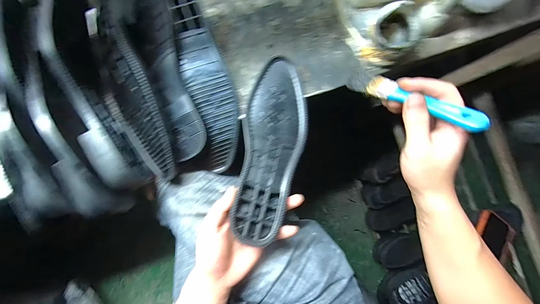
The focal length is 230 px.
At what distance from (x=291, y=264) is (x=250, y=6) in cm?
42.4

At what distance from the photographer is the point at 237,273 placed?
322 millimetres

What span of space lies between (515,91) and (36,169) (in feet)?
5.788

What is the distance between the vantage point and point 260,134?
340 millimetres

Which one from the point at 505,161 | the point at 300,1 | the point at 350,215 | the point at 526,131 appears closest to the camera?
the point at 300,1

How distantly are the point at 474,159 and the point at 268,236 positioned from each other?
0.708 m

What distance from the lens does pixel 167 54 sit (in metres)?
0.311

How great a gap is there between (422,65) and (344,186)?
675mm

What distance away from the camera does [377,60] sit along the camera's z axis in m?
0.371

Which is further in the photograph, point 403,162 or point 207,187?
point 207,187

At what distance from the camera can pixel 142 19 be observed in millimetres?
318

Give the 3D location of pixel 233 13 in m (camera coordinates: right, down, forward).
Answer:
(-0.060, -0.223, 0.369)

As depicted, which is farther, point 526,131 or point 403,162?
point 526,131

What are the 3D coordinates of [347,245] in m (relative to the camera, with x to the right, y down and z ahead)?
(0.369, 0.441, 1.081)

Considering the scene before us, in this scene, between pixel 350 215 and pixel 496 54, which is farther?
pixel 350 215

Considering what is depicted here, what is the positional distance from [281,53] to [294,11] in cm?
8.0

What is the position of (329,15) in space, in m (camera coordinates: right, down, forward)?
(0.100, -0.231, 0.385)

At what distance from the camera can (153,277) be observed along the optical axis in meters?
1.014

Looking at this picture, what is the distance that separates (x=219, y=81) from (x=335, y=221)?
955 mm

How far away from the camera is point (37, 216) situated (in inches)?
10.38

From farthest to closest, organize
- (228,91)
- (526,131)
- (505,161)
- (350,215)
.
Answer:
(526,131), (350,215), (505,161), (228,91)

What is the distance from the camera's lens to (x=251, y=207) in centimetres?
31.1

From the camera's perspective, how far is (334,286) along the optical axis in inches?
14.79
